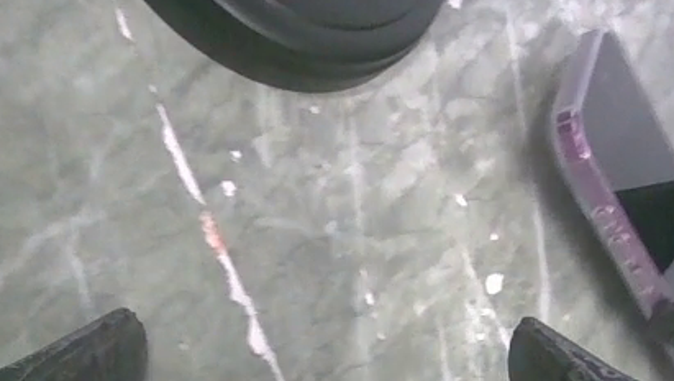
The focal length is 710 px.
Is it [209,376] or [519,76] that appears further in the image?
[519,76]

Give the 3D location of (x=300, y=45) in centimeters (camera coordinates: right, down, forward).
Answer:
(-0.9, -3.6, 18.2)

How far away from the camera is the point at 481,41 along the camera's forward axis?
24.5cm

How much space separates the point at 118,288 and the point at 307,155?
6.3 centimetres

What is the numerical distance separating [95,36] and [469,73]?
0.124 meters

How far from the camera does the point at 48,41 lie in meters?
0.156

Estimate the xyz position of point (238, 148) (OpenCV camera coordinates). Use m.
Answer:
(-0.024, -0.010, 0.179)

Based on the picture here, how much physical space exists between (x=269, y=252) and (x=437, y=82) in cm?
8.5

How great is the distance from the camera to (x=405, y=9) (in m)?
0.207

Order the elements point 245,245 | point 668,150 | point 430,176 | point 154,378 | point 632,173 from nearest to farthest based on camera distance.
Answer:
point 154,378 → point 245,245 → point 430,176 → point 632,173 → point 668,150

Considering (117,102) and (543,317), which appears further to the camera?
(543,317)

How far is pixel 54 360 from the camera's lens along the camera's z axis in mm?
110

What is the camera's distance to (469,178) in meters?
0.228

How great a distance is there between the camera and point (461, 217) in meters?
0.222

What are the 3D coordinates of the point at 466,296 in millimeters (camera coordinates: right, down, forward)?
(40, 33, 217)

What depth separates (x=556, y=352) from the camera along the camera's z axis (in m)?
0.114

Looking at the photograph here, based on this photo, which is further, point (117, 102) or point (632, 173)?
point (632, 173)

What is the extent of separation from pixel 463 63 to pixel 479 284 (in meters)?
0.073

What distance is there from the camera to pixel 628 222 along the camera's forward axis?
0.227 meters

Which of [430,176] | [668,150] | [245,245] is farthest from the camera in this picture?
[668,150]

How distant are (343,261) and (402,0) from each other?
0.077 meters

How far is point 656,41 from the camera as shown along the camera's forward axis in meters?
0.321
